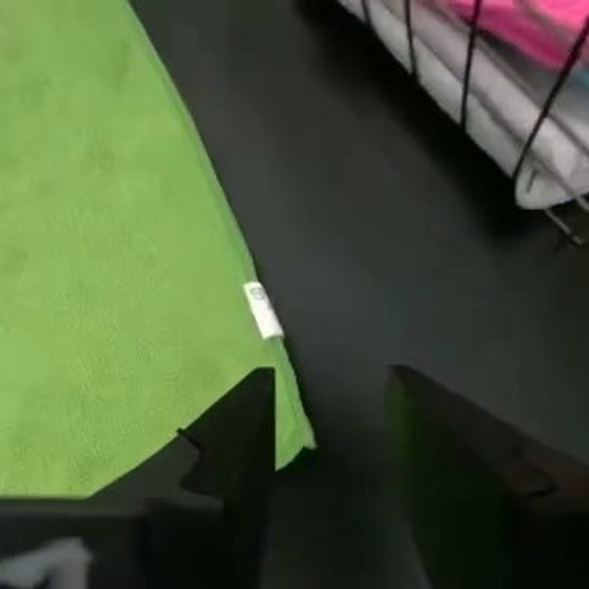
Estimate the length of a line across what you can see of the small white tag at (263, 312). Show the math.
Actual span ≈ 2.4 cm
Edge pixels: (251, 281), (273, 338)
Span in pixels = √((273 − 251)² + (338 − 281)²) = 61 px
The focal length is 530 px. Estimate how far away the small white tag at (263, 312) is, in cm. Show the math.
Distance = focal length × actual span / span in pixels = 530 × 2.4 / 61 = 20.9 cm
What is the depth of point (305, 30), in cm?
23.8
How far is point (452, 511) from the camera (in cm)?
7.4
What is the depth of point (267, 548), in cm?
18.8
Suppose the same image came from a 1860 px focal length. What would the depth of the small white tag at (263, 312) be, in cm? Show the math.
Distance = focal length × actual span / span in pixels = 1860 × 2.4 / 61 = 73.2 cm
